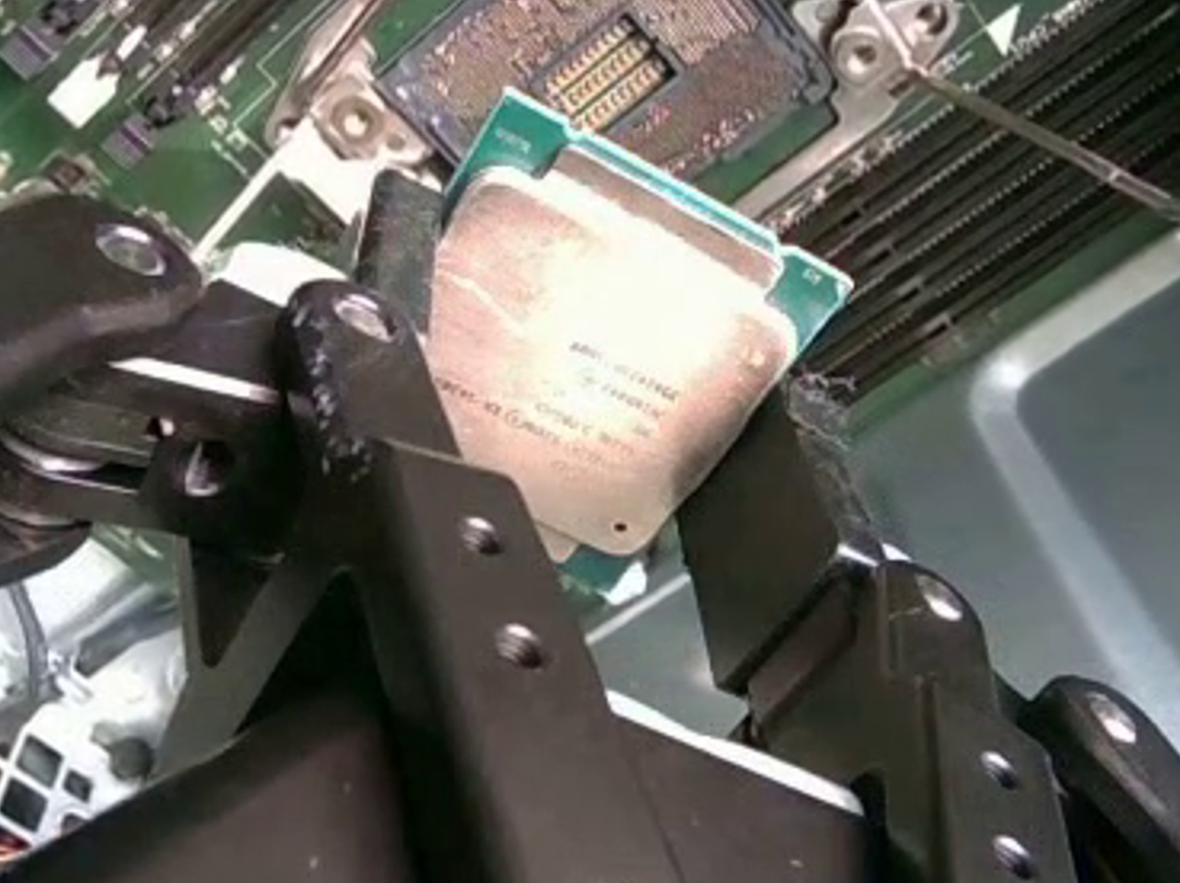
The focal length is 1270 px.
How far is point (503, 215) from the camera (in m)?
0.139
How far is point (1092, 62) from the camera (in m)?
0.213
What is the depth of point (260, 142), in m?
0.220
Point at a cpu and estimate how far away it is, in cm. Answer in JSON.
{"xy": [609, 363], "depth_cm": 14.3}
